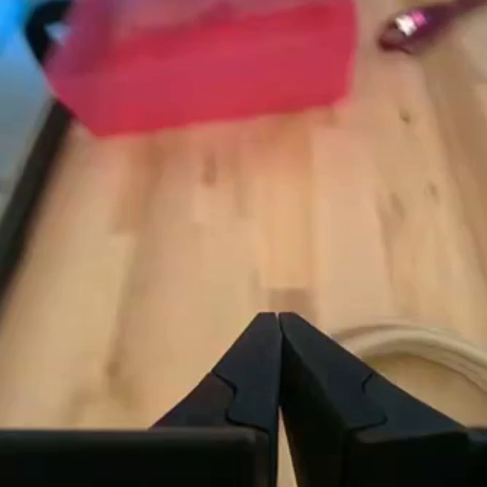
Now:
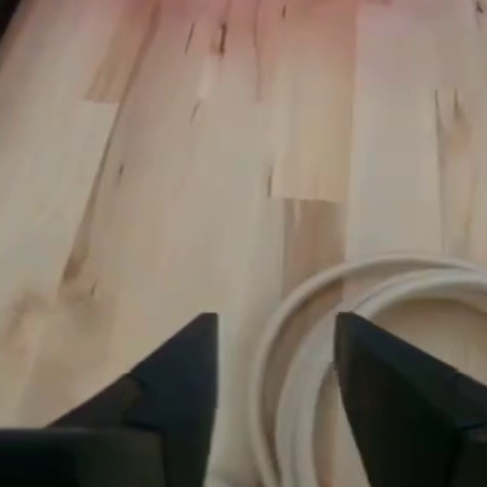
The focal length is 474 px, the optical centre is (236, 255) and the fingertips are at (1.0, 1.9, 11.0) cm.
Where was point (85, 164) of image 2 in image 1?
[115, 286]
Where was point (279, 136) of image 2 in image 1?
[259, 242]
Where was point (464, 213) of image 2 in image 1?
[408, 283]
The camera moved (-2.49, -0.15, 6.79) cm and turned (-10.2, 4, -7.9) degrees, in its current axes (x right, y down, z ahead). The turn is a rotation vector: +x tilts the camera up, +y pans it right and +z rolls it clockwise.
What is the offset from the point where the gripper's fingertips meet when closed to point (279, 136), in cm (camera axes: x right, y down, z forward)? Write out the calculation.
Same point in image 1: (259, 242)
Lens distortion: small
Corrected for the turn = (259, 242) rotated by (10.2, -4, 7.9) degrees = (234, 158)
Shift in x = 234 - 279 = -45 px
Pixels from centre = 234 - 236 = -2 px
Depth = (focal length · move right - pixels from centre · move ahead) / shift = (474 · (-2.49) - (-2) · 6.79) / (-45) = (-1180.26 - (-13.58)) / (-45) = -1166.68 / (-45) = 25.9 cm
Right of the camera = (x - centre x) · depth / focal length = (279 - 236) · 25.9 / 474 = 2.3 cm
Down from the camera = (y - centre y) · depth / focal length = (136 - 255) · 25.9 / 474 = -6.5 cm
Offset = (right, down, depth) - fingertips = (2.3, -6.5, 25.9) - (1.0, 1.9, 11.0) = (1.3, -8.4, 14.9) cm
Between the fingers? no
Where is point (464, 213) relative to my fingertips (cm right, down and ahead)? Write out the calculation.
Same point in image 1: (408, 283)
Lens distortion: small
Corrected for the turn = (408, 283) rotated by (10.2, -4, 7.9) degrees = (372, 220)
Shift in x = 372 - 464 = -92 px
Pixels from centre = 372 - 236 = 136 px
Depth = (focal length · move right - pixels from centre · move ahead) / shift = (474 · (-2.49) - 136 · 6.79) / (-92) = (-1180.26 - 923.44) / (-92) = -2103.7 / (-92) = 22.9 cm
Right of the camera = (x - centre x) · depth / focal length = (464 - 236) · 22.9 / 474 = 11.0 cm
Down from the camera = (y - centre y) · depth / focal length = (213 - 255) · 22.9 / 474 = -2.0 cm
Offset = (right, down, depth) - fingertips = (11.0, -2.0, 22.9) - (1.0, 1.9, 11.0) = (10.0, -3.9, 11.9) cm
Between the fingers? no
